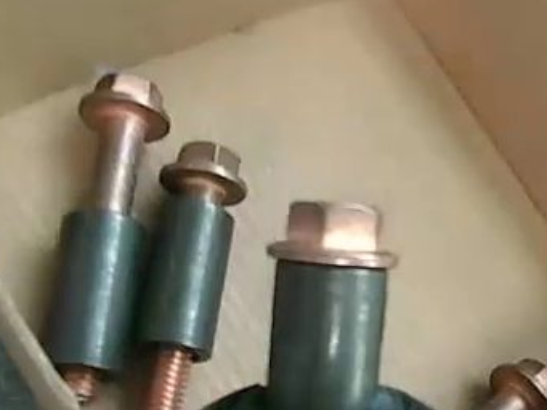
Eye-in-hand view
Give me a length estimate for the dark metal sleeve located at (92,306).
~3.3 cm
Of the box located at (374,37) and the dark metal sleeve located at (92,306), which is a longer way from the camera?
the box
